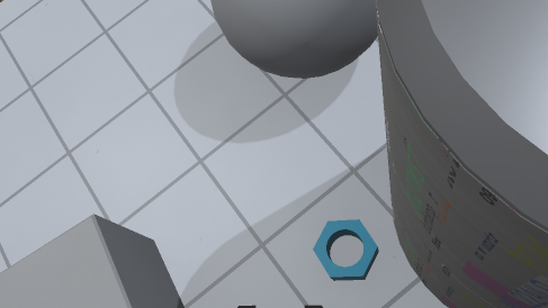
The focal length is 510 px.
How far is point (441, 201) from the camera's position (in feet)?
0.214

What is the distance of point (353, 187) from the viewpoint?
0.524 ft

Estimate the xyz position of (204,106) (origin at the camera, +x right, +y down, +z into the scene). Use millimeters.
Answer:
(-25, -17, 183)

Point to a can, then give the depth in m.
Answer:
[518,129], 0.044 m

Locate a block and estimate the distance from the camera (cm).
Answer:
(87, 292), 12.7 cm

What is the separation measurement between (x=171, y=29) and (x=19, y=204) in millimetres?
86

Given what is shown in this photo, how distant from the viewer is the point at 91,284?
0.128 meters

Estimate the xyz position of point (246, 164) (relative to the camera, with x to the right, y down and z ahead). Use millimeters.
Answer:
(-9, 4, 171)

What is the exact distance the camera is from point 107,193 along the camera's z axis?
179 mm

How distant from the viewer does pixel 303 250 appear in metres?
0.156

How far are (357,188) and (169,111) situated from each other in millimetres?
74

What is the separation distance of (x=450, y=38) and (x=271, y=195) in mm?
120

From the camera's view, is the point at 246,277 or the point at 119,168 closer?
the point at 246,277

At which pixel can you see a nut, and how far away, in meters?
[342,231], 0.149 meters

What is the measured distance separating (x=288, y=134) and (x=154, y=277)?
62 millimetres

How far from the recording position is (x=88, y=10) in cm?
21.2

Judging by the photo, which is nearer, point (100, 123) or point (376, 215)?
point (376, 215)

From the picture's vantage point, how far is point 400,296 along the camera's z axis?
145 mm

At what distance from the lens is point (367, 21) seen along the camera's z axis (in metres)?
0.140

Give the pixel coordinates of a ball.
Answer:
(295, 2)
